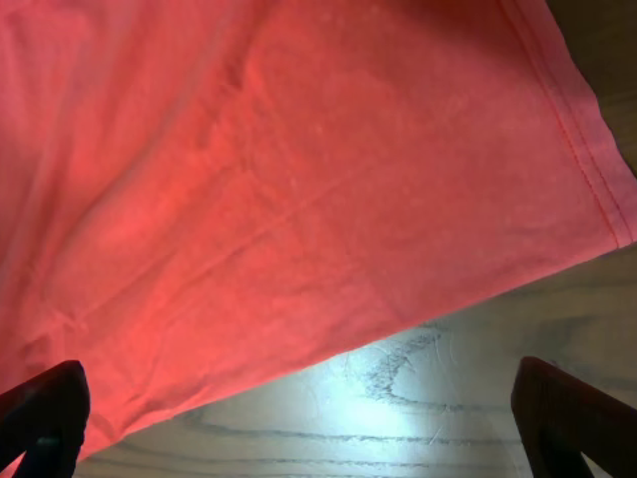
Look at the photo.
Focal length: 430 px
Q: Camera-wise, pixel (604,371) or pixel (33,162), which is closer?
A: Pixel (604,371)
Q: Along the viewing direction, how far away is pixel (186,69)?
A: 26.5cm
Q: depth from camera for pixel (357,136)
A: 24.9cm
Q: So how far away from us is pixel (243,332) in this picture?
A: 28.6cm
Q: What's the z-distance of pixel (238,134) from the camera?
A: 26.5cm
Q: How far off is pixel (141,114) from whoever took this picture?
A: 27.6cm
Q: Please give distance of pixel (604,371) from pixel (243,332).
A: 21.1cm
